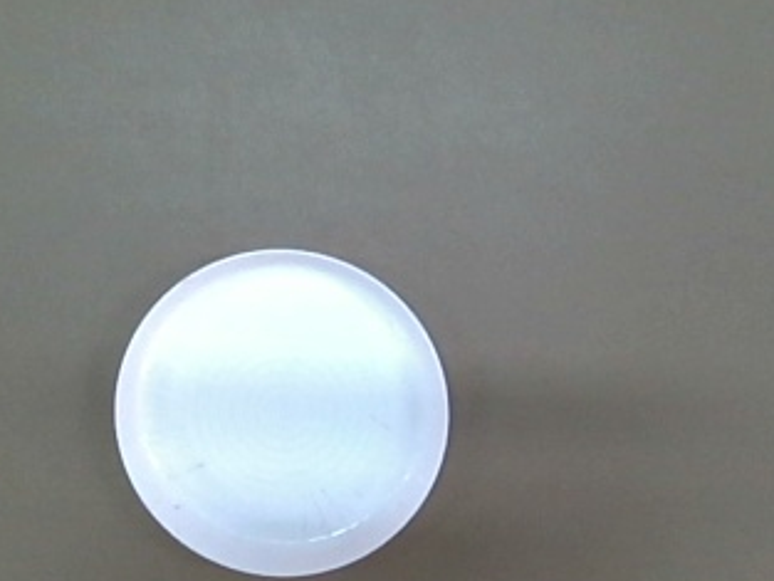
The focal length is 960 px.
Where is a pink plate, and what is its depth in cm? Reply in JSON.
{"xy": [283, 414], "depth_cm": 54.9}
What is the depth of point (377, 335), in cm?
54.1
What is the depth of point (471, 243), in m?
0.538
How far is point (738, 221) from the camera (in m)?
0.538
